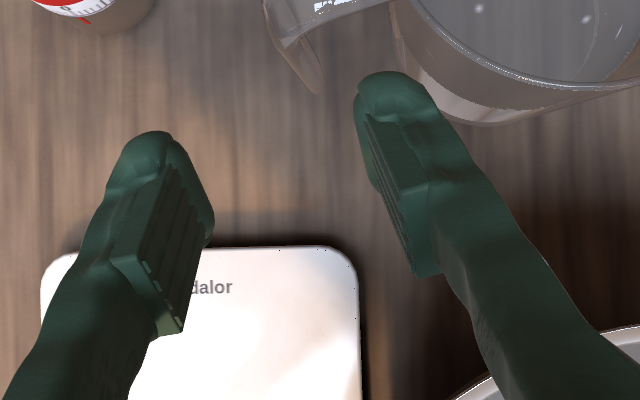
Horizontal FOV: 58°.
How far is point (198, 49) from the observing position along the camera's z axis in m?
0.319

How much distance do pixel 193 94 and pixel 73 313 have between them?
23.9cm

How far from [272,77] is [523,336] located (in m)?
0.263

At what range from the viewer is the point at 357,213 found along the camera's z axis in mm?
310

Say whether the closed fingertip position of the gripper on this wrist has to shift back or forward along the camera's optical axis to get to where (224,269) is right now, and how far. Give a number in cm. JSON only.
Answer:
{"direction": "forward", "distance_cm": 16.3}

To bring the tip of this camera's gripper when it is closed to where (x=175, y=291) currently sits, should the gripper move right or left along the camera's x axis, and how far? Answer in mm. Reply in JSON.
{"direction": "left", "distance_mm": 19}

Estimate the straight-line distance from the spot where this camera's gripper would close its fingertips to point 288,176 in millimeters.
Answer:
179

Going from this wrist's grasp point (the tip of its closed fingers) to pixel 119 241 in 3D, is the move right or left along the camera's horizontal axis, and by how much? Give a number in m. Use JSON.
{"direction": "left", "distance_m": 0.027}

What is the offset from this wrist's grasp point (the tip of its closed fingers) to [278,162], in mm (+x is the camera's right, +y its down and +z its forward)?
(-13, -11, 179)

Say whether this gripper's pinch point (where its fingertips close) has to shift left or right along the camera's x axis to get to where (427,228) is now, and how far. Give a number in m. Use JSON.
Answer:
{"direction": "right", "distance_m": 0.028}

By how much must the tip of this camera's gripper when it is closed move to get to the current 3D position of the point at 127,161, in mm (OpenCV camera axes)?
(-32, 1, -12)

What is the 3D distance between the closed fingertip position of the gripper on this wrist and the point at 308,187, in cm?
17.7

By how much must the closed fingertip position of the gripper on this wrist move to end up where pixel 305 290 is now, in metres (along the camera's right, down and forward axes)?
(0.002, 0.055, 0.159)

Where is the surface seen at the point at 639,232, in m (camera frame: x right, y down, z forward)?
(0.164, 0.017, 0.297)

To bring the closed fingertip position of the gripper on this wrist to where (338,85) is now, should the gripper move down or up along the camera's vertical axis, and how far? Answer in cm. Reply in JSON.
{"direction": "up", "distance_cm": 5.3}

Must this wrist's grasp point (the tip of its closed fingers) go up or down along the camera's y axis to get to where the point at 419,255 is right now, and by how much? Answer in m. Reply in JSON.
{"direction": "down", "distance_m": 0.019}

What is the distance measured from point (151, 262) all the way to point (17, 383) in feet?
0.094

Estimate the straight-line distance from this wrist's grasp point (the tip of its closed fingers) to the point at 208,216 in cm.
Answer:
2.1

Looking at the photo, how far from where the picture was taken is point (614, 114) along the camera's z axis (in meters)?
0.298

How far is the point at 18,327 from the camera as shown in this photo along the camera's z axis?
1.072 feet
